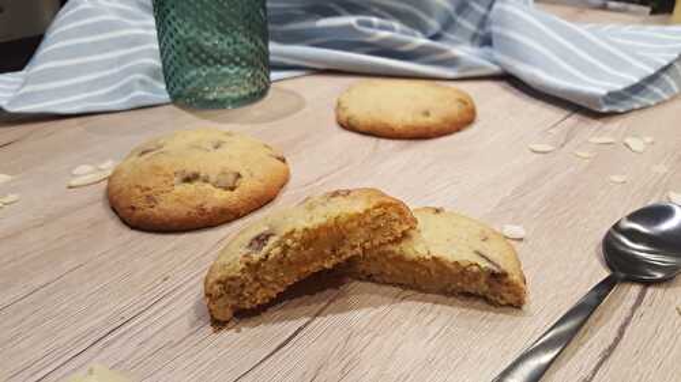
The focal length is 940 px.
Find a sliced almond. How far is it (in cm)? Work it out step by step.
Position in the image: (89, 180)
Edge pixels: (68, 185), (111, 173)
Apparent size = sqrt((111 - 68)**2 + (185 - 173)**2) = 45 px
Actual size ~ 2.0 cm
Depth = focal length * actual size / apparent size = 940 * 2.0 / 45 = 41.8 cm
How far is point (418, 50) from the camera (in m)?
0.553
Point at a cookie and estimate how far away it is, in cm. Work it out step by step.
Position in the image: (300, 246)
Edge pixels: (204, 290), (398, 200)
Apparent size = sqrt((398 - 204)**2 + (290 - 200)**2) = 214 px
Actual size ~ 7.8 cm
Depth = focal length * actual size / apparent size = 940 * 7.8 / 214 = 34.3 cm
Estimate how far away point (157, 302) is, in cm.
35.6
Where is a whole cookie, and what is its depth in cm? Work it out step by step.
Position in the image: (195, 180)
Edge pixels: (108, 193), (288, 166)
Apparent size = sqrt((288 - 108)**2 + (193 - 166)**2) = 182 px
Actual size ~ 7.8 cm
Depth = focal length * actual size / apparent size = 940 * 7.8 / 182 = 40.3 cm
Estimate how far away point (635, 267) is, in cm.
36.3
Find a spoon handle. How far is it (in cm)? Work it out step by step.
Position in the image: (556, 337)
Edge pixels: (493, 381), (616, 276)
Apparent size = sqrt((616 - 493)**2 + (381 - 276)**2) = 162 px
Actual size ~ 5.6 cm
Depth = focal length * actual size / apparent size = 940 * 5.6 / 162 = 32.5 cm
